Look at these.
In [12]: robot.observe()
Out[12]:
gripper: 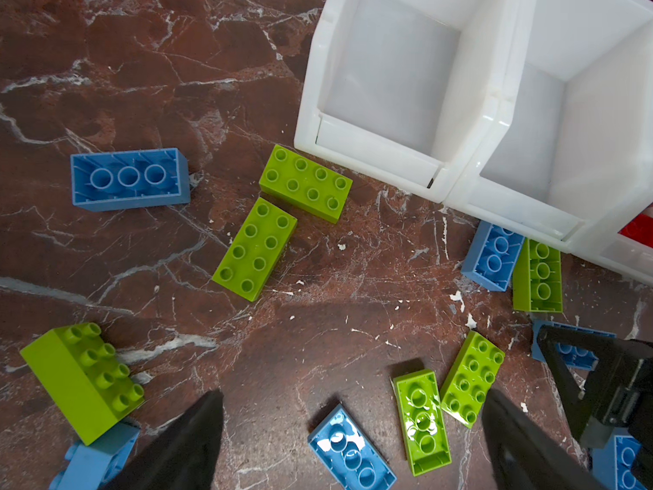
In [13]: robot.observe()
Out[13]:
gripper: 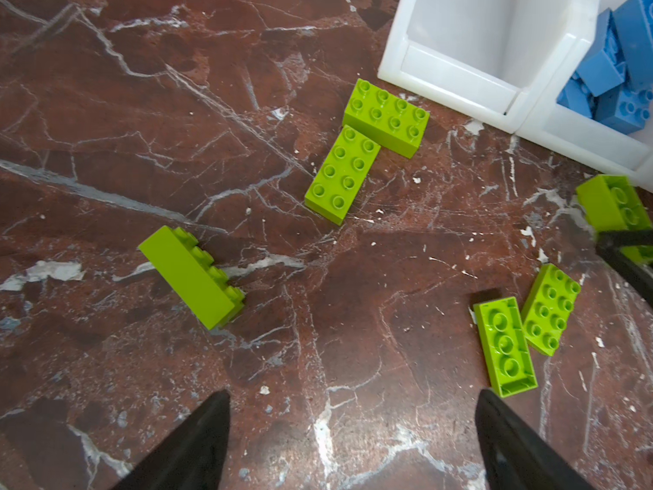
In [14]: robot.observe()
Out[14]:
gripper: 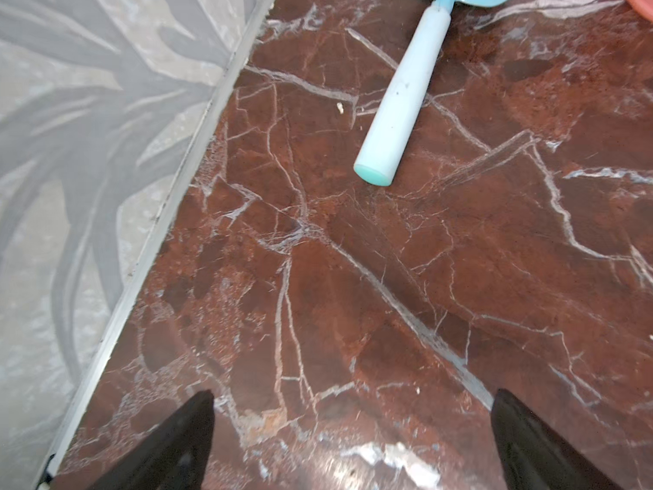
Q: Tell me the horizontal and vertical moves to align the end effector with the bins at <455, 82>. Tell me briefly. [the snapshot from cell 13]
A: Move 8.2 cm to the right and 9.1 cm up.
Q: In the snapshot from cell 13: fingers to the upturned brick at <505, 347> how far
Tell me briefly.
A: Looks like 18.0 cm.
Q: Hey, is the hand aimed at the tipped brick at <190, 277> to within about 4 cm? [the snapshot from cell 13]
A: no
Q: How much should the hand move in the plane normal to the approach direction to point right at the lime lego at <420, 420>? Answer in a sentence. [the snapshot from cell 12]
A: Move the gripper 5.6 cm to the right and 12.9 cm down.
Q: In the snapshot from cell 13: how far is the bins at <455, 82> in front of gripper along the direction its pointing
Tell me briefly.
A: 18.7 cm forward.
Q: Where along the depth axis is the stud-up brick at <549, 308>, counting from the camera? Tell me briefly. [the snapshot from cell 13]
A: It's roughly 23.5 cm from the lens.
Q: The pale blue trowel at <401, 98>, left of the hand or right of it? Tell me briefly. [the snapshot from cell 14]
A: It's right for the pale blue trowel at <401, 98>.
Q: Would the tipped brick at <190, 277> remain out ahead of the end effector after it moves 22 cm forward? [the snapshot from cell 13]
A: no
